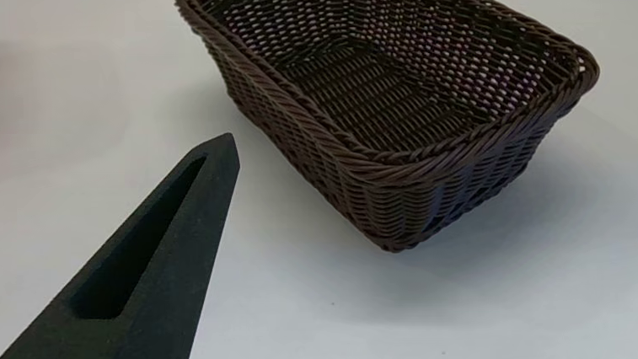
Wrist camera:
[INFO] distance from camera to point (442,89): 0.44 meters
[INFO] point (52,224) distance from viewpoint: 0.39 meters
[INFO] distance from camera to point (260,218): 0.37 meters
